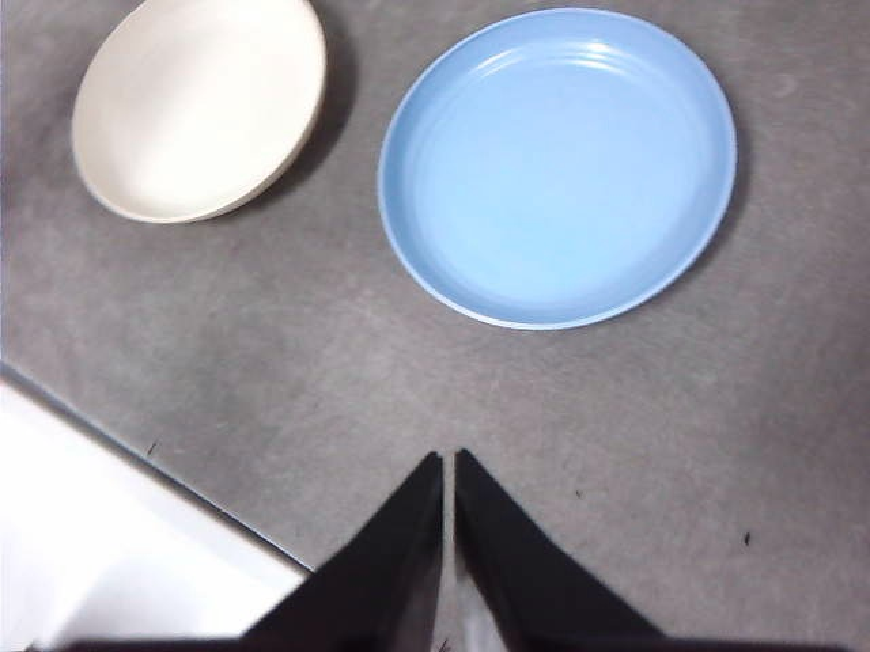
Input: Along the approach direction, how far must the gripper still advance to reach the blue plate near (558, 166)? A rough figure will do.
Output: 28 cm.
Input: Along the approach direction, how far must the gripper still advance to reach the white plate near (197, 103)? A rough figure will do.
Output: 38 cm.
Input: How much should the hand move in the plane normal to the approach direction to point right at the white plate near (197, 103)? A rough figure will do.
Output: 18 cm left; 6 cm up.
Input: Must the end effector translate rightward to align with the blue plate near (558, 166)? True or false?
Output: True.
